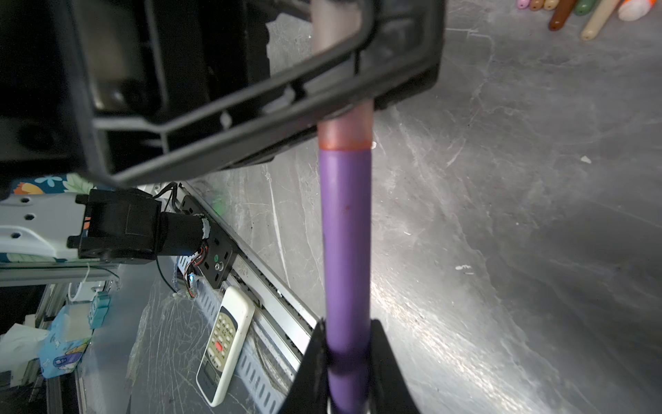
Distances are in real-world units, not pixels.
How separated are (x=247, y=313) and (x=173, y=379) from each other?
0.733 ft

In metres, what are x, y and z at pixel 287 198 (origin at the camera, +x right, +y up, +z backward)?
(-0.081, 0.003, -0.321)

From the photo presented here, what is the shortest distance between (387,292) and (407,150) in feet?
0.441

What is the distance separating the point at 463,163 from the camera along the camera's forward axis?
21.0cm

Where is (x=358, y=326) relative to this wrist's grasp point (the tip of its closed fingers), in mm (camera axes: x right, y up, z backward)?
(5, 15, 25)

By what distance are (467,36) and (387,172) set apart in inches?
5.73

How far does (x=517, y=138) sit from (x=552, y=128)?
0.075 feet

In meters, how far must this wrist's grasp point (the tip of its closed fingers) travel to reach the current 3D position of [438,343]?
0.144

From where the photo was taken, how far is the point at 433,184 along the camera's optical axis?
221 millimetres

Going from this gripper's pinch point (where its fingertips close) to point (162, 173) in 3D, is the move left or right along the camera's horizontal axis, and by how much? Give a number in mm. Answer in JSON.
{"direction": "left", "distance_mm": 43}

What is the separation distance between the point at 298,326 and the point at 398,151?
21.9 cm

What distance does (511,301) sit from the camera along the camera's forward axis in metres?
0.176

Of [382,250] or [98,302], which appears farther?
[98,302]

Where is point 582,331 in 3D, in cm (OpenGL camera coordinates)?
(15.7, -8.2, -15.4)

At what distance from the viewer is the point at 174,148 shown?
5.2 centimetres

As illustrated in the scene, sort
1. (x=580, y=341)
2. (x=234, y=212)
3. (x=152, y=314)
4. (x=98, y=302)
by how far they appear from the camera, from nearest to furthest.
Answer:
1. (x=580, y=341)
2. (x=234, y=212)
3. (x=152, y=314)
4. (x=98, y=302)

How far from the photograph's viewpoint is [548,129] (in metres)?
0.182

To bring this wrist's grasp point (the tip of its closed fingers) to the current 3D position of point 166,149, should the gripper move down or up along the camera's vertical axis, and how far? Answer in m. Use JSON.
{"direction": "up", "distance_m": 0.061}

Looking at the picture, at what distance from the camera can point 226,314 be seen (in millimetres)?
308

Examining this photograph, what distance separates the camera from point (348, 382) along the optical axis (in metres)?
0.063

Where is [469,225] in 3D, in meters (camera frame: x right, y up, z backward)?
(0.106, -0.020, -0.199)

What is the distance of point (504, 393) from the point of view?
16.9cm

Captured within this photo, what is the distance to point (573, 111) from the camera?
17.6 cm

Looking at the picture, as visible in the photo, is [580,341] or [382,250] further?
[382,250]

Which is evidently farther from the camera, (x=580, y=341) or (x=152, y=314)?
(x=152, y=314)

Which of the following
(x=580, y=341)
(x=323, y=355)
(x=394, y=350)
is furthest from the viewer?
(x=394, y=350)

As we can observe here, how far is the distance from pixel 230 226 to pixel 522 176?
389 mm
